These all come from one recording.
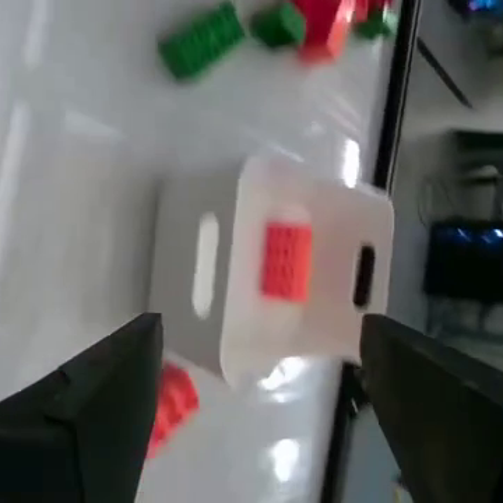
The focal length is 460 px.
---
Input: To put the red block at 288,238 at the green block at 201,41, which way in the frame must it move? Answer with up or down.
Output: up
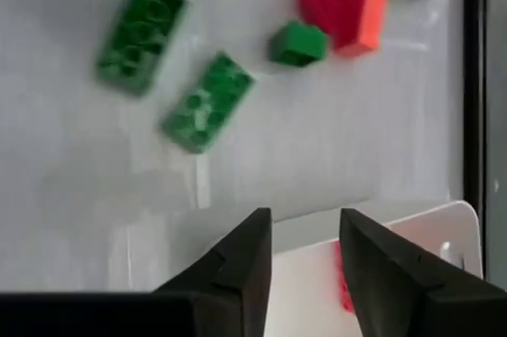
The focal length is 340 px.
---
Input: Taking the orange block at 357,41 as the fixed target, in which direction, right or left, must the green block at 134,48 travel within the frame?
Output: right
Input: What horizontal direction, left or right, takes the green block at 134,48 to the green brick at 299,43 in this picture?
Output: right
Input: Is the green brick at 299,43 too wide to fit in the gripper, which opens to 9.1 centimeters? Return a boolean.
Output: false
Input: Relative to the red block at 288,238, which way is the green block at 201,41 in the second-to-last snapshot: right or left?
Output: left
